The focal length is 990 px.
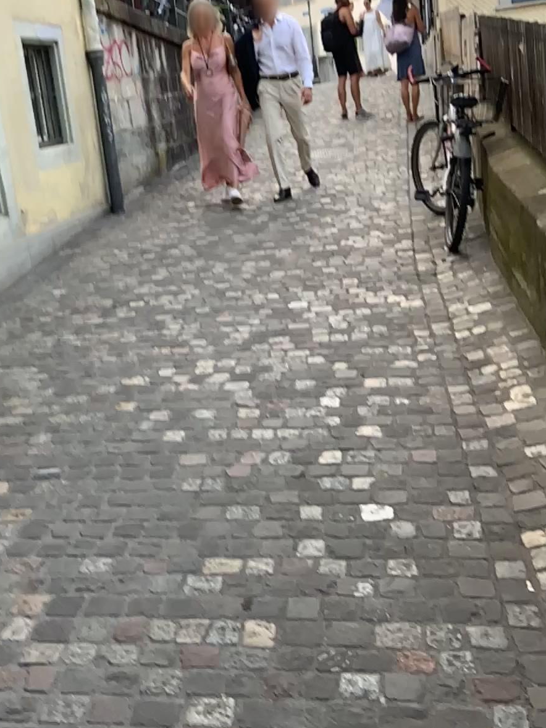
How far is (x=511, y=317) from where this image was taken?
15.1 ft

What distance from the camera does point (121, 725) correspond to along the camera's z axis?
2217mm

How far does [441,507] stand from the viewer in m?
3.03

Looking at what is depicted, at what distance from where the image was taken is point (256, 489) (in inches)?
128

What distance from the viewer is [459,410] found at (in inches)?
145

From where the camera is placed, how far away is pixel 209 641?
98.0 inches

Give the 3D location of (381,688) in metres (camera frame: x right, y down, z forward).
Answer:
(0.24, 0.73, 2.29)

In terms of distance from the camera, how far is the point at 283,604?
2619mm

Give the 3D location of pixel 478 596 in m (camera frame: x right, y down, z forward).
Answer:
(0.52, 0.59, 2.58)

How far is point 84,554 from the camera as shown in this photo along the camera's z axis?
2.93 metres

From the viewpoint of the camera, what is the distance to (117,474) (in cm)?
342
